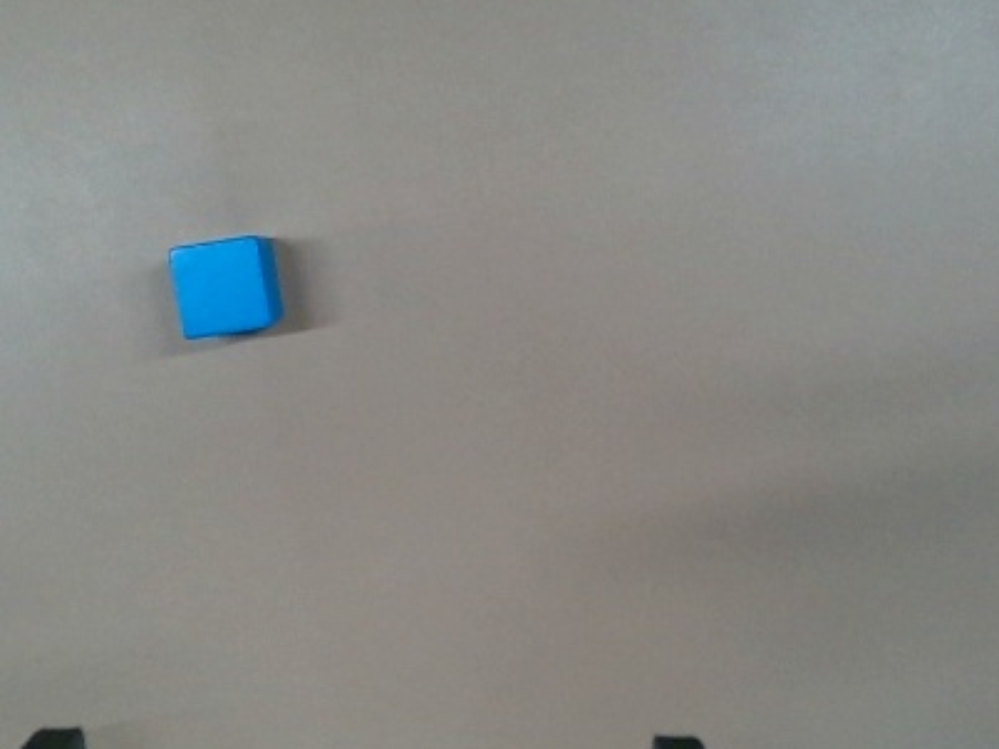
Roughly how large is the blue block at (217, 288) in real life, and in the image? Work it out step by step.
Real span ≈ 5.5 cm
Endpoints: (176, 295), (279, 278)
Span in pixels = √((279 - 176)² + (295 - 278)²) = 104 px
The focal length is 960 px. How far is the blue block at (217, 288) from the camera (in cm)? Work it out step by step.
Distance = focal length · real span / span in pixels = 960 · 5.5 / 104 = 50.8 cm
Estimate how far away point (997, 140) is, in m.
0.548
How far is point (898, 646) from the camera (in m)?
0.602
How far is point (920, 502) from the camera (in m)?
0.585
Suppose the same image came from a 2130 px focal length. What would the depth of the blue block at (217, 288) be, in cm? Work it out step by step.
Distance = focal length · real span / span in pixels = 2130 · 5.5 / 104 = 112.6 cm
